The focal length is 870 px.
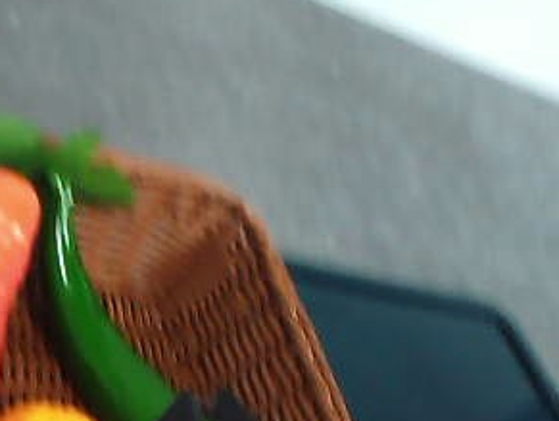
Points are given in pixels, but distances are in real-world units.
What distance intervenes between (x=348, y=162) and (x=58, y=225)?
1.171 feet

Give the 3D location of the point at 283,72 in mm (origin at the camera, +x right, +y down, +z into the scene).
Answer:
(3, -114, 718)

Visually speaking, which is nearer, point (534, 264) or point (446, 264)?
point (446, 264)

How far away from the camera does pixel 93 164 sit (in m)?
0.36

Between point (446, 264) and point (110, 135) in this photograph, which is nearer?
point (110, 135)

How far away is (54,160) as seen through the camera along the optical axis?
0.34 metres

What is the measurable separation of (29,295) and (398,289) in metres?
0.28

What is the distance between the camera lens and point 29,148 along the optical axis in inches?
13.48

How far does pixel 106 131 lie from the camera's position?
0.51 meters

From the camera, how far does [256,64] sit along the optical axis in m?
0.70

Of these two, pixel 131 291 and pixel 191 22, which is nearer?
pixel 131 291

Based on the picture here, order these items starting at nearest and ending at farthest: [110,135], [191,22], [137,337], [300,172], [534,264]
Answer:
1. [137,337]
2. [110,135]
3. [300,172]
4. [191,22]
5. [534,264]

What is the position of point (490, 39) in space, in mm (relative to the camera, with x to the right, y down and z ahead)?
(244, -199, 1033)

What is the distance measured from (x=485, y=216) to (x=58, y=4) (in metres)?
0.39

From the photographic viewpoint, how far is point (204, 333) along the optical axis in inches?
15.64

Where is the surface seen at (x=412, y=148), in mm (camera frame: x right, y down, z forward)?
(113, -53, 759)

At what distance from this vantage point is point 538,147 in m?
0.97

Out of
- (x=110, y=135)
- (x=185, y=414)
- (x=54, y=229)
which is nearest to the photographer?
(x=185, y=414)

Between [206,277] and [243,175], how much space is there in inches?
6.44

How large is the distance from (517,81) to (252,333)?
809mm

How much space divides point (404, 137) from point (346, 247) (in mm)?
220

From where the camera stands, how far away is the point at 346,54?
2.740 feet

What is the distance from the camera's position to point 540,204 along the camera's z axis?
0.85 m
